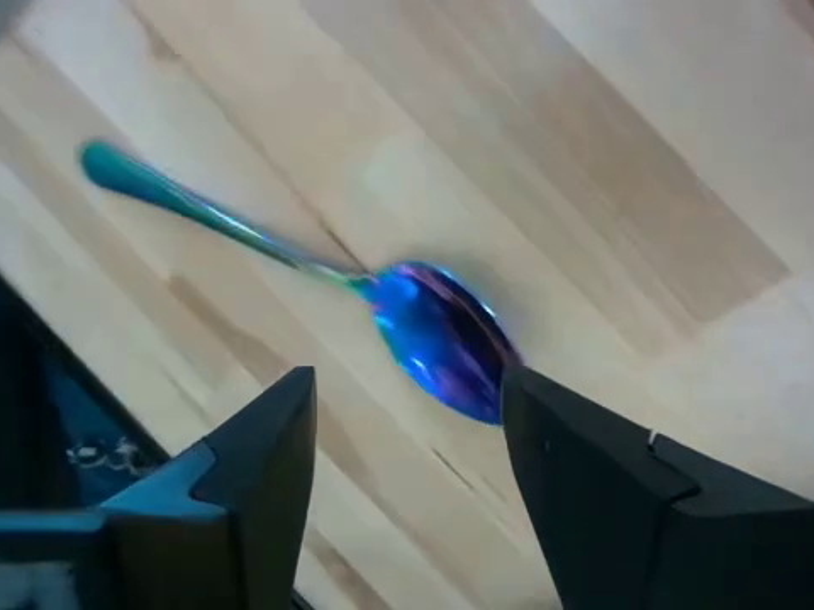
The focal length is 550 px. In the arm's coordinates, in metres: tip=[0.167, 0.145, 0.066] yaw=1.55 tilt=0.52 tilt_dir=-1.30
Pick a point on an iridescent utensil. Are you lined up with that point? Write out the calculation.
Iridescent utensil: at (448, 344)
Spot straight below the gripper: (520, 260)
Error right in the picture ≈ -0.014 m
Error up in the picture ≈ -0.023 m
Picture right, in the arm's axes = (cos(yaw), sin(yaw)) = (cos(1.55), sin(1.55)) = (0.021, 1.000)
Picture up, in the arm's axes = (-sin(yaw), cos(yaw)) = (-1.000, 0.021)
Move = error right × picture right + error up × picture up = -0.014 × (0.021, 1.000) + (-0.023) × (-1.000, 0.021) = (0.023, -0.014) m
Target = tip + move = (0.167, 0.145) + (0.023, -0.014) = (0.190, 0.131) m
Length of the move = √(0.023² + (-0.014)²) = 0.027 m
Lined up (within 0.02 m)? 0.027 ≥ 0.02, so no
